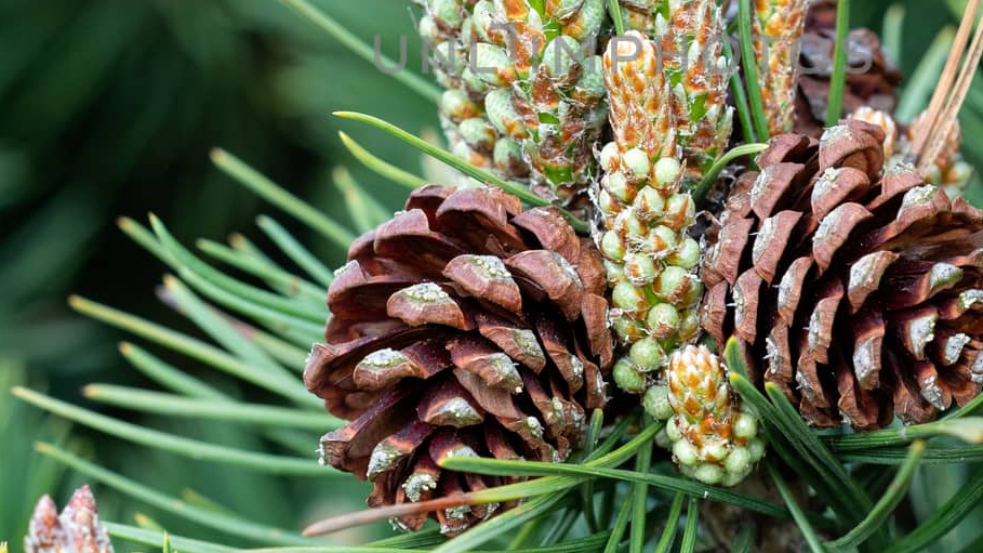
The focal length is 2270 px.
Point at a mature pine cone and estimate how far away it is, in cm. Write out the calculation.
Position in the image: (462, 349)
Edges: (372, 504), (541, 210)
Apparent span = √((541 − 372)² + (504 − 210)²) = 339 px
Real span ≈ 4.0 cm
Depth = focal length × real span / apparent span = 2270 × 4.0 / 339 = 26.8 cm
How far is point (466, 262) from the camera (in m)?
0.264
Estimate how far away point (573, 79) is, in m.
0.274
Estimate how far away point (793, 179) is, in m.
0.267
